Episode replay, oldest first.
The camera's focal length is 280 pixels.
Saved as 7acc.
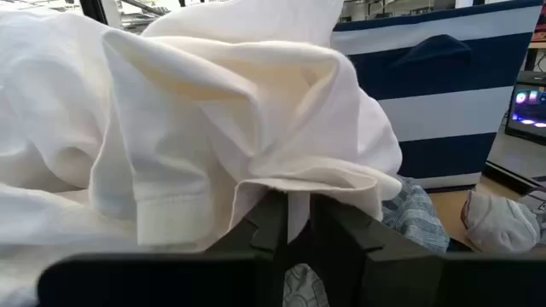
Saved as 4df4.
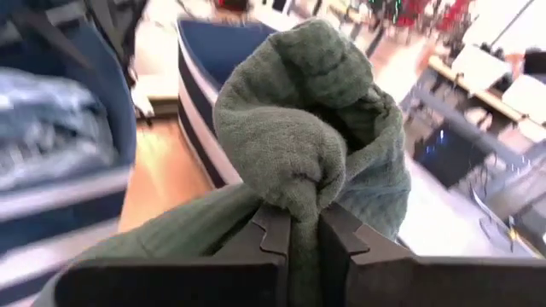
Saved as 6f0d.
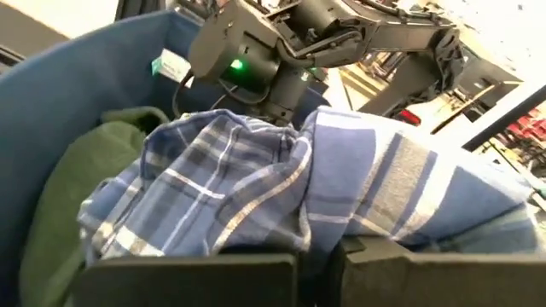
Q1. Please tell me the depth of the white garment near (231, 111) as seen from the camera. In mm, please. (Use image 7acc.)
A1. 104 millimetres

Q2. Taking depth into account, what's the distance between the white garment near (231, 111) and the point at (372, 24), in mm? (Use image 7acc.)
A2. 295 millimetres

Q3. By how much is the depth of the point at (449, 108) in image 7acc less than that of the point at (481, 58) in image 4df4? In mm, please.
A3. 1970 millimetres

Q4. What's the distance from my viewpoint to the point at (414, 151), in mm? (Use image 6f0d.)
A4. 65 millimetres

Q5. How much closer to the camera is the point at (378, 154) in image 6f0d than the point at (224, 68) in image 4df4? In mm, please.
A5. 607 millimetres

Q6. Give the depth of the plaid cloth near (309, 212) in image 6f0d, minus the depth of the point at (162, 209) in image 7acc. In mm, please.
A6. -47 millimetres

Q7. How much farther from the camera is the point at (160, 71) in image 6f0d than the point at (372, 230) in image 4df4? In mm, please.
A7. 299 millimetres

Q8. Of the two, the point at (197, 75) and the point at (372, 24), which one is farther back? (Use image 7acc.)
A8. The point at (372, 24)

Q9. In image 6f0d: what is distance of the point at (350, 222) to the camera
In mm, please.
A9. 67 millimetres

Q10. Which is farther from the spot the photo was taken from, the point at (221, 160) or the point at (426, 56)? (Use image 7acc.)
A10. The point at (426, 56)

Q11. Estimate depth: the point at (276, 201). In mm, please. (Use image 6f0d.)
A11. 66 millimetres

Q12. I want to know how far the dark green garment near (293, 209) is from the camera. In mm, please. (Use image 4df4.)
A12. 83 millimetres

